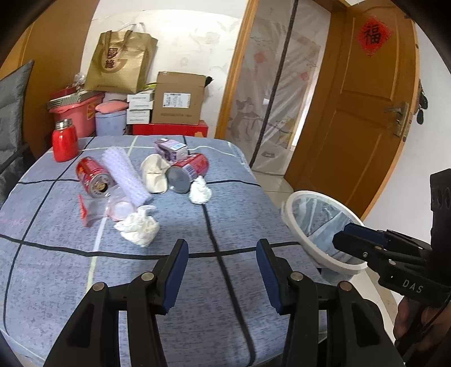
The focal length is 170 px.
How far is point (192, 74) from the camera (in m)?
0.66
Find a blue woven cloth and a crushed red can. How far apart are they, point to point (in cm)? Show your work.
Blue woven cloth: at (235, 214), depth ≈ 28.3 cm
Crushed red can: at (187, 170), depth ≈ 27.7 cm
Gap in the image plane ≈ 10.8 cm
Depth gap = 28.3 − 27.7 = 0.6 cm
Straight-line distance = √(gap in the image plane² + depth gap²) = √(10.8² + 0.6²) = 10.8 cm
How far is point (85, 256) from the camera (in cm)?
15.2
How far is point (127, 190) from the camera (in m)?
0.23
